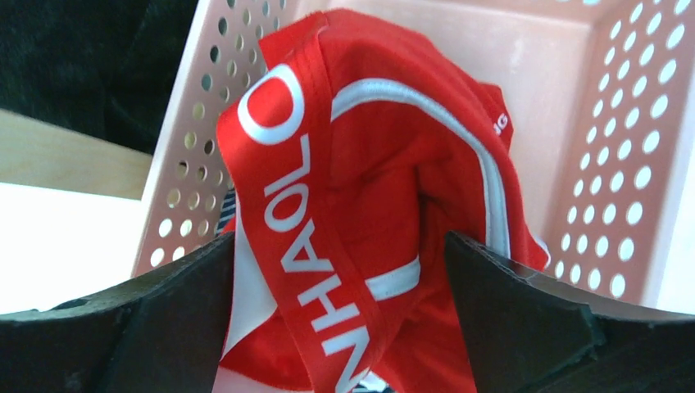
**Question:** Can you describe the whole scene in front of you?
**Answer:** A crumpled red and white garment lies in a pale plastic basket with round holes in its sides. Two dark gripper fingers reach in from the lower left and lower right. Outside the basket, at the upper left, there is a dark area and a light tan strip.

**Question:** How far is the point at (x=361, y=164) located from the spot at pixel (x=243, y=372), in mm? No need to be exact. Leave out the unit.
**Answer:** 101

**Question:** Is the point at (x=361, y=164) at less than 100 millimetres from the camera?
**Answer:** no

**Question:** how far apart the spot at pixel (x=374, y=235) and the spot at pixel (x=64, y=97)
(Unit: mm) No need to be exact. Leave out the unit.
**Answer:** 145

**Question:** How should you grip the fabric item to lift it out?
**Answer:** Pinch a fold firmly and lift slowly.

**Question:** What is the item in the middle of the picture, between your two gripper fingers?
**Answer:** It is a red piece of fabric, likely a garment, with white stripes and large white lettering.

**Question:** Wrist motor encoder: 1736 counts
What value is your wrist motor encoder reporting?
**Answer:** 1736 counts

